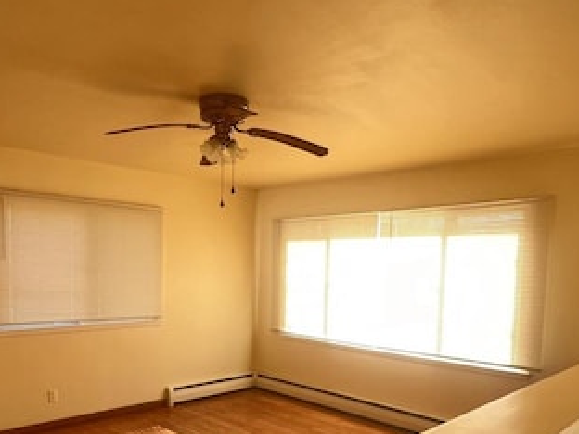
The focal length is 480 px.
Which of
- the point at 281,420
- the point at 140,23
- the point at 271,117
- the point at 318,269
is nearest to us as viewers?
the point at 140,23

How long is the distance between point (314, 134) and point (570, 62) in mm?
1648

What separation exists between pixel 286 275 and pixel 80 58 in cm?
388

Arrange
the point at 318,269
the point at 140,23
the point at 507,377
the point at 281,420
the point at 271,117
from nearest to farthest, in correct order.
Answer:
the point at 140,23 → the point at 271,117 → the point at 507,377 → the point at 281,420 → the point at 318,269

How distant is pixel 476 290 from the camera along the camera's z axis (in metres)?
4.21

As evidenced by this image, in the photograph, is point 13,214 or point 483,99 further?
point 13,214

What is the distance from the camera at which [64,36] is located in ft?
7.12

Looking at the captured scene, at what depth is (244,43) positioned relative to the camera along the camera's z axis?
224 cm

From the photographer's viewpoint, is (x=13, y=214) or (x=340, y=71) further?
(x=13, y=214)

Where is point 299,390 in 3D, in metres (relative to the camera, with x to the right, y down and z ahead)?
(0.11, 2.07, 5.39)

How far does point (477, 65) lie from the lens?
8.14 ft

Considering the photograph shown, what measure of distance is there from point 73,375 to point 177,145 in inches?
93.3

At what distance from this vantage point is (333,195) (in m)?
5.44

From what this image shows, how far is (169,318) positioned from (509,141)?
3622 millimetres

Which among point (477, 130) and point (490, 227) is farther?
point (490, 227)

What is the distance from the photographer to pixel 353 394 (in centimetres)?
493

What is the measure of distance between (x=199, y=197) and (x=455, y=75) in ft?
11.5

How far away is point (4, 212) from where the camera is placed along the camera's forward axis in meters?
3.98

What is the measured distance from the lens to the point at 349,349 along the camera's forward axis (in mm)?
5040

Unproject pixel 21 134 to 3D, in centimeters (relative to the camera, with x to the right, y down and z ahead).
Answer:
(-205, -59, 370)

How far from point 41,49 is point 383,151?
2.65m

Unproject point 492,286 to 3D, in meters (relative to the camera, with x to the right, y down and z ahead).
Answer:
(1.70, 0.62, 4.11)

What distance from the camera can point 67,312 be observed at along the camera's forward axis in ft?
14.0
